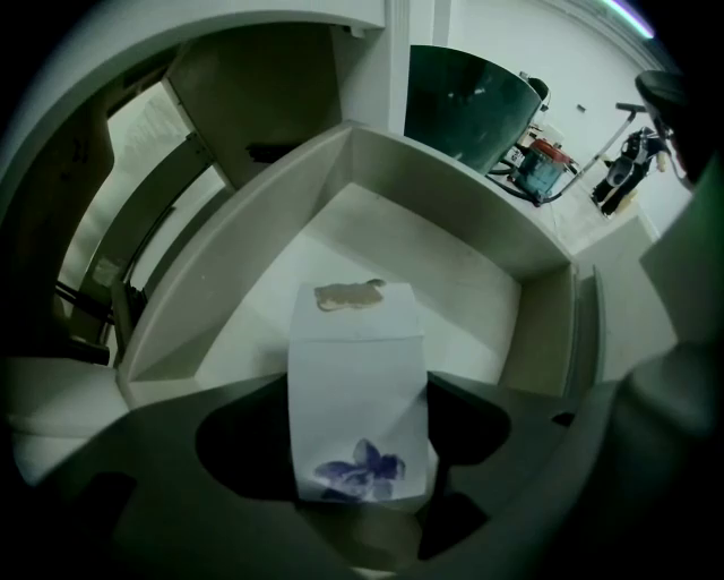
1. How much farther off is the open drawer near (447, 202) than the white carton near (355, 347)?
By about 4.0 cm.
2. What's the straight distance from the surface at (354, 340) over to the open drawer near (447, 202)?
14.0 cm or so.
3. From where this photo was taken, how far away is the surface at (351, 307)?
I'd say 10.3 cm.
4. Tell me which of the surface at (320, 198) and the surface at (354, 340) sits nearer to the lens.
The surface at (354, 340) is nearer the lens.
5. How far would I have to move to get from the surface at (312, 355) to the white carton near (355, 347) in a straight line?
Just about 2.4 cm.
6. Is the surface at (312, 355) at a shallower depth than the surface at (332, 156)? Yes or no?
yes
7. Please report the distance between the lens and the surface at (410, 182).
The depth is 13.9 cm.
